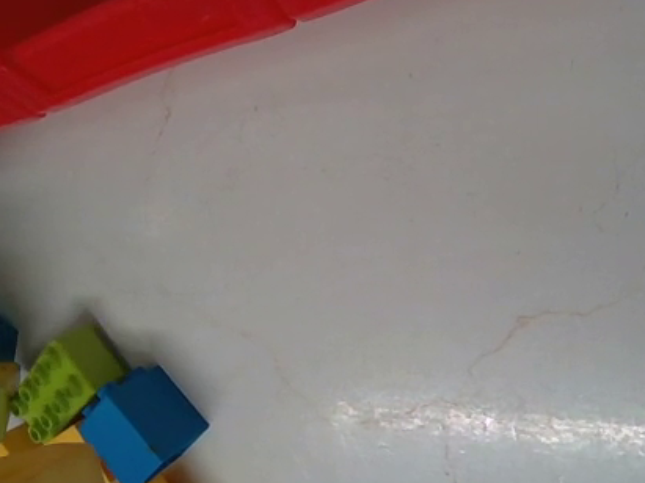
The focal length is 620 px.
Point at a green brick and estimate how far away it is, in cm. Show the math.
Pixel: (76, 364)
Endpoints: (39, 356), (83, 406)
Span in pixels = √((83 − 39)² + (406 − 356)²) = 67 px
Real span ≈ 3.1 cm
Depth = focal length × real span / span in pixels = 620 × 3.1 / 67 = 28.7 cm
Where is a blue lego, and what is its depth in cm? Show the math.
Pixel: (142, 424)
Endpoints: (106, 384), (170, 461)
Span in pixels = √((170 − 106)² + (461 − 384)²) = 100 px
Real span ≈ 4.3 cm
Depth = focal length × real span / span in pixels = 620 × 4.3 / 100 = 26.7 cm
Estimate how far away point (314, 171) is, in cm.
23.0
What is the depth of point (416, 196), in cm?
21.7
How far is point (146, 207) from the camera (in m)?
0.267
